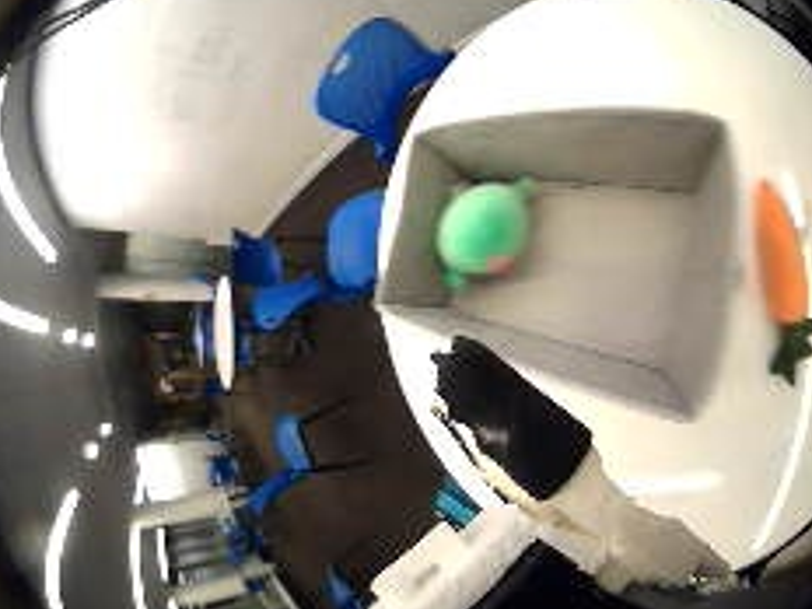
> Could you tell me the width of the large green soft toy at x=484, y=225? A rough figure will do.
Probably around 110 mm.
> Tell me how far into the scene the large green soft toy at x=484, y=225 sits, measured from the camera. A rough figure will do.
299 mm, roughly.
> Estimate how far the grey box-shaped container at x=610, y=302 lies from the large green soft toy at x=484, y=225 in the physical scene. A rough figure will do.
Somewhere around 183 mm.
